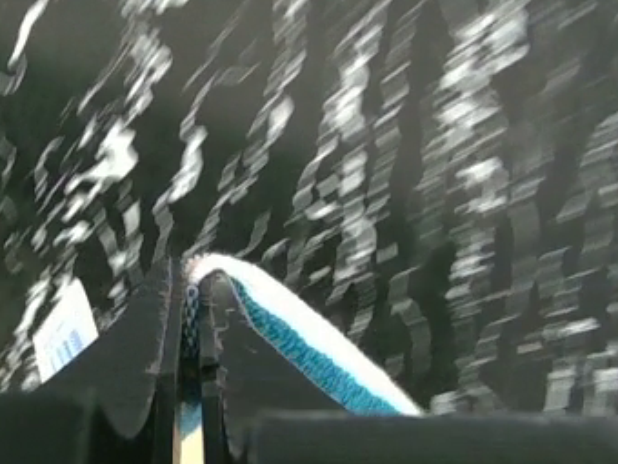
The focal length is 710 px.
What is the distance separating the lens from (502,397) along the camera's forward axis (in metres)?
0.588

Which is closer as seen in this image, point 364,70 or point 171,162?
point 171,162

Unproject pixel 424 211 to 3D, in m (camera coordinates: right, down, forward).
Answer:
(0.090, -0.017, 0.585)

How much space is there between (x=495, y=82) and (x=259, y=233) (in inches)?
10.24

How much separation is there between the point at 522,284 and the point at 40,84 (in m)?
0.412

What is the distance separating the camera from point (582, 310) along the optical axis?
2.073 feet

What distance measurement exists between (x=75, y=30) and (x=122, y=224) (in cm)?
14.7

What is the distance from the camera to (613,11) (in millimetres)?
703

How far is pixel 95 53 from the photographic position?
1.621ft

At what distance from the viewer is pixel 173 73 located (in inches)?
20.33

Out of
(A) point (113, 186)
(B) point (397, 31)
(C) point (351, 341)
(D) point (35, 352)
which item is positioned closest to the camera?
(D) point (35, 352)

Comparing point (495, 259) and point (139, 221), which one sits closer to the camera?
point (139, 221)

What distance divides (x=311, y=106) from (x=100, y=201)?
18.3 centimetres

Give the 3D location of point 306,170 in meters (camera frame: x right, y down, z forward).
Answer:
(-0.003, -0.048, 0.549)

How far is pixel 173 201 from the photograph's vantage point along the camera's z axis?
50.3 cm

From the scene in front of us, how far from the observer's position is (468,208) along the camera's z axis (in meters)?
0.602

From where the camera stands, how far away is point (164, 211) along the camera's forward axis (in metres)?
0.499

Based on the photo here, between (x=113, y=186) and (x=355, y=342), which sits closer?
(x=113, y=186)

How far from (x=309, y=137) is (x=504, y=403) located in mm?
257

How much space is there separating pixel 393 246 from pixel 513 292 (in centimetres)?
11.3

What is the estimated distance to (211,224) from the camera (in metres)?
0.511

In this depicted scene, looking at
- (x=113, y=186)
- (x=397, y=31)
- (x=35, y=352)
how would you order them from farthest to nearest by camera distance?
1. (x=397, y=31)
2. (x=113, y=186)
3. (x=35, y=352)

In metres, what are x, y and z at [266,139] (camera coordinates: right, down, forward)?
(-0.033, -0.071, 0.539)
